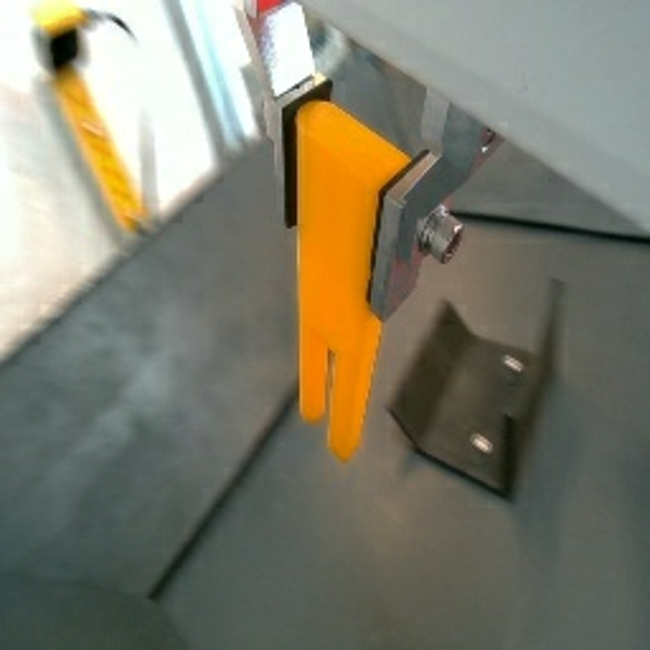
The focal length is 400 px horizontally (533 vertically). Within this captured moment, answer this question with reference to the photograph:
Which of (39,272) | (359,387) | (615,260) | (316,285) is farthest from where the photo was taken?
(39,272)

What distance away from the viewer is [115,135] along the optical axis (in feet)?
1.600

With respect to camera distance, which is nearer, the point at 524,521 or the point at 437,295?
the point at 524,521

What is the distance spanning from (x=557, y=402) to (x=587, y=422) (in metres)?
0.026

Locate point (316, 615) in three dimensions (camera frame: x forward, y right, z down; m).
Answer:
(0.298, -0.001, 0.163)

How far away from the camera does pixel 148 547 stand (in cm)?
34.6

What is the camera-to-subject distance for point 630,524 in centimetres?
27.4

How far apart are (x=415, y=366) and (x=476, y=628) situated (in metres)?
0.163

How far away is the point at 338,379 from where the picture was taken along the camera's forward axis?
0.618 feet

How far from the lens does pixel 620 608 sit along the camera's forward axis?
9.78 inches

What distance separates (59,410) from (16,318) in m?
0.172

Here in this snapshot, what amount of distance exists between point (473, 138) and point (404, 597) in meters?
0.267

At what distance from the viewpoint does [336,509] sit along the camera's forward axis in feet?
1.133

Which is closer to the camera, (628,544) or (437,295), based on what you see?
(628,544)

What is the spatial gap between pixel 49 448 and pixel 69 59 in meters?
0.290

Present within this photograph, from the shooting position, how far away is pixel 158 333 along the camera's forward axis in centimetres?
40.2

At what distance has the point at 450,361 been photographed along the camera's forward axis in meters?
0.388

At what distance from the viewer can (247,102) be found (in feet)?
1.901

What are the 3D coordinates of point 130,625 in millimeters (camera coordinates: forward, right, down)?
(303, -144, 172)

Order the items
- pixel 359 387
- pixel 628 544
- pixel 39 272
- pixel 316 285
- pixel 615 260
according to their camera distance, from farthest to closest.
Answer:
pixel 39 272
pixel 615 260
pixel 628 544
pixel 359 387
pixel 316 285

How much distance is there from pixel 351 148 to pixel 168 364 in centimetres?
32.5

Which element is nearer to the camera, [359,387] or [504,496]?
[359,387]

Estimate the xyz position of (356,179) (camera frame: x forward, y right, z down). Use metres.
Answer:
(0.119, 0.012, -0.033)
